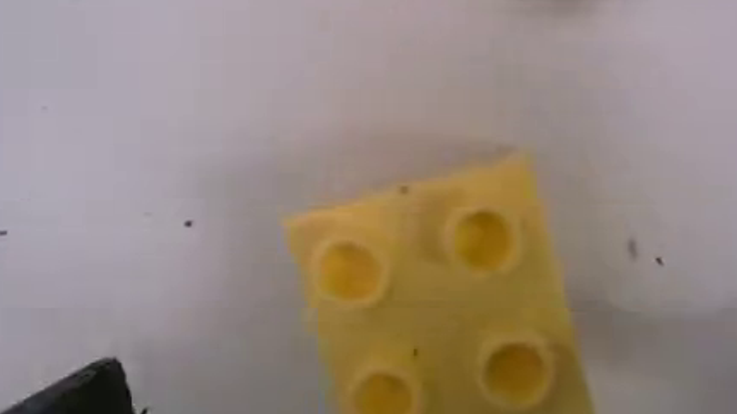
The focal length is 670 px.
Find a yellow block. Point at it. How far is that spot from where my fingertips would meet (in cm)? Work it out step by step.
Where the fingertips would meet: pixel (459, 392), depth ≈ 9.5 cm
Yellow block: pixel (438, 310), depth ≈ 8.4 cm
Forward = object depth - fingertip depth = 8.4 - 9.5 = -1.1 cm
Right of the fingertips ≈ -0.3 cm
Down from the fingertips ≈ -1.4 cm
Distance = sqrt(forward^2 + right^2 + down^2) = sqrt((-1.1)^2 + (-0.3)^2 + (-1.4)^2) = 1.8 cm
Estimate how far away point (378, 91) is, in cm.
10.4
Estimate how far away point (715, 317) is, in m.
0.103
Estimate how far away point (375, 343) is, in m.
0.084
